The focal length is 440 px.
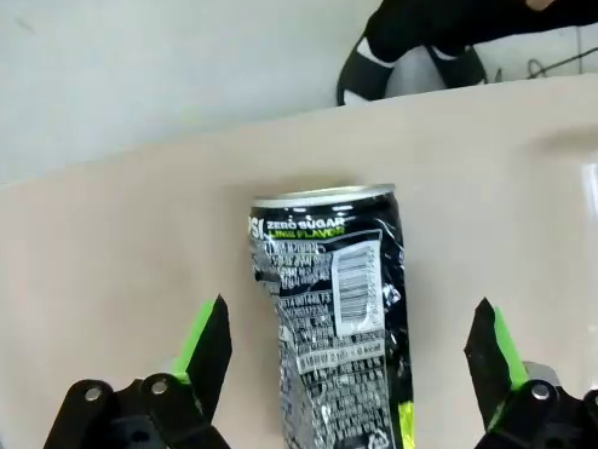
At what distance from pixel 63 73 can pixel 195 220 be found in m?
0.861

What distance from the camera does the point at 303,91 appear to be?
86.2cm

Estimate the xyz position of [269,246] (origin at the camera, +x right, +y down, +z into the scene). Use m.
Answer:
(-0.009, 0.007, 0.135)

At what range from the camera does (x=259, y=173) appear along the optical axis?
0.175 m

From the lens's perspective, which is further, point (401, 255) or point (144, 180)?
point (144, 180)

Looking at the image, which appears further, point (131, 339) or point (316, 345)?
point (131, 339)

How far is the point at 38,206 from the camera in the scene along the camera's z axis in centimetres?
16.9

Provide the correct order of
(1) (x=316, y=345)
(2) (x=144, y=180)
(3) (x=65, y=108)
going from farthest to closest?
(3) (x=65, y=108), (2) (x=144, y=180), (1) (x=316, y=345)

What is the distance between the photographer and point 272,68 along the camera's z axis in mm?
853

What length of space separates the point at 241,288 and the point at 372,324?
0.204 ft

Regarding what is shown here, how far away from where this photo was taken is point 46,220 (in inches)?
6.69

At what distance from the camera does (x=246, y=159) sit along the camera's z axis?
0.174 m

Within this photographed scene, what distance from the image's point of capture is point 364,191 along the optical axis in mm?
133

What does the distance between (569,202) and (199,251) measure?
176 mm

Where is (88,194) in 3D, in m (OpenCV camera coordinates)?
(-0.089, -0.012, 0.170)

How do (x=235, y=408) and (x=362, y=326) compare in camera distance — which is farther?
(x=235, y=408)

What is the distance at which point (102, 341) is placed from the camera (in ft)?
0.581

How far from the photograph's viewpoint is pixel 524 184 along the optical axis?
18.6 cm

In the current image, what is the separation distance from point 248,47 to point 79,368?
79.6cm

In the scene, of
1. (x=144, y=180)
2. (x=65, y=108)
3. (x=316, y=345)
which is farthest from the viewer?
(x=65, y=108)

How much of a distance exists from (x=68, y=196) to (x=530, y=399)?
0.594 ft

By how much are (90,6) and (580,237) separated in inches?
39.08

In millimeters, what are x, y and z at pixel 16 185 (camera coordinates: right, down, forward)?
(-127, -16, 168)
